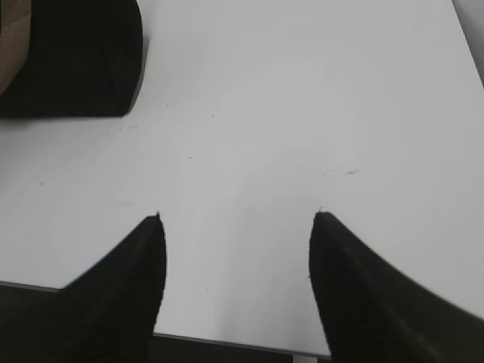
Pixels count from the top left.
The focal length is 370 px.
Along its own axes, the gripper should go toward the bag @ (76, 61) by 0.155 metres left and 0.016 metres up.
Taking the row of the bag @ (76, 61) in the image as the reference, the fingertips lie below it.
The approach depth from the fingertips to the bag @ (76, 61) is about 0.282 metres.
